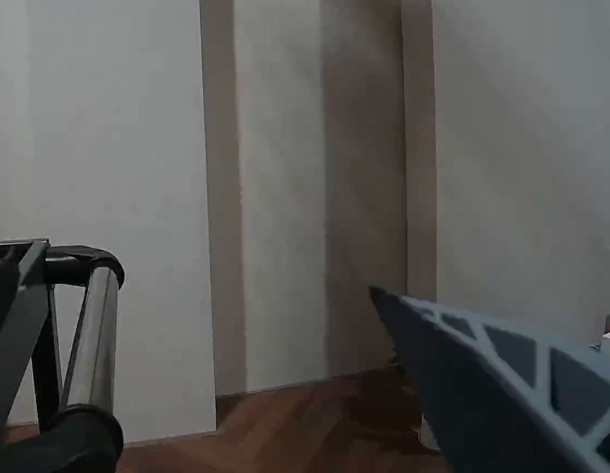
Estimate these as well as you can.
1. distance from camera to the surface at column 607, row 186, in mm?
2189mm
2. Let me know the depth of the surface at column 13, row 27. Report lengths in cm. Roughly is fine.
141cm
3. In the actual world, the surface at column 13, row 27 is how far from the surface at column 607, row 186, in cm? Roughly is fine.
225cm
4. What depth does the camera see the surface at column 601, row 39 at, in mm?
2062mm
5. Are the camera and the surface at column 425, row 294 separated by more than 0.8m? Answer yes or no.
yes
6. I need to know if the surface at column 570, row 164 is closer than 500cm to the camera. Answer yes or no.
yes
